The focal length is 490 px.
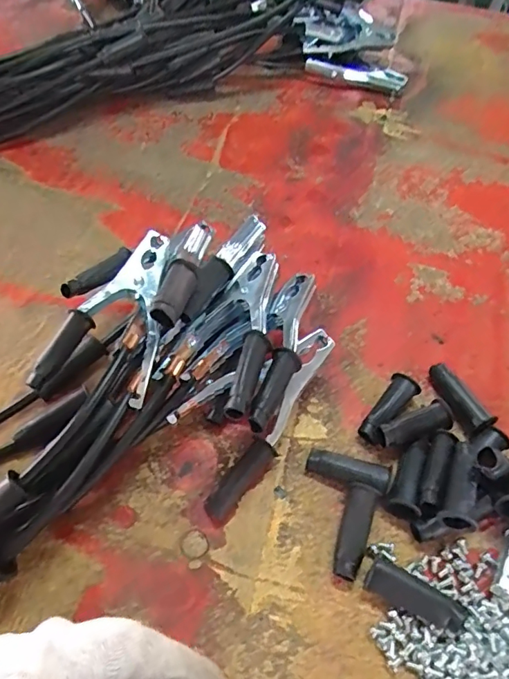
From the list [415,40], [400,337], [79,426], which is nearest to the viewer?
[79,426]

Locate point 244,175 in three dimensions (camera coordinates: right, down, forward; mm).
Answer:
(-12, -192, 568)

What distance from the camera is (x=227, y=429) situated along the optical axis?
38.3 cm

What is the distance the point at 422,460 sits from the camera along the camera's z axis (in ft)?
1.183

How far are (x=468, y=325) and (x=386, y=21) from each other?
0.656m

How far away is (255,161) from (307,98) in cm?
16.3

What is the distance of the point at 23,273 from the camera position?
464mm

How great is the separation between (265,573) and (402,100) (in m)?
0.632

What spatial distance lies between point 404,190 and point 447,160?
0.302 ft

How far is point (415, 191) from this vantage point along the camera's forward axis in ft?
1.854

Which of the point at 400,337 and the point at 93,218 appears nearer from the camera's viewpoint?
the point at 400,337

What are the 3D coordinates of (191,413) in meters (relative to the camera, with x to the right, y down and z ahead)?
(-0.050, 0.059, 0.383)

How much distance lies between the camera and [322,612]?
12.39 inches

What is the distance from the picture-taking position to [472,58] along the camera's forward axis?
748 mm

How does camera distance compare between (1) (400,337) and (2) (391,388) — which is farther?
(1) (400,337)

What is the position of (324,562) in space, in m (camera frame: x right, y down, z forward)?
(0.048, 0.152, 0.332)

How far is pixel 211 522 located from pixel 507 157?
1.861 ft

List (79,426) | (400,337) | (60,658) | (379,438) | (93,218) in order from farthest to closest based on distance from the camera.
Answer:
(93,218), (400,337), (379,438), (79,426), (60,658)

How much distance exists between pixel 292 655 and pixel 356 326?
26.3 centimetres

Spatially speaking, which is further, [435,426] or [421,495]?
[435,426]

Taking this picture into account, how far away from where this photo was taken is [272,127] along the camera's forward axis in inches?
24.41

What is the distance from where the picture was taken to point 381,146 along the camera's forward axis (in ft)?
2.006

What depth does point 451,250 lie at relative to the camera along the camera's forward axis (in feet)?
1.685
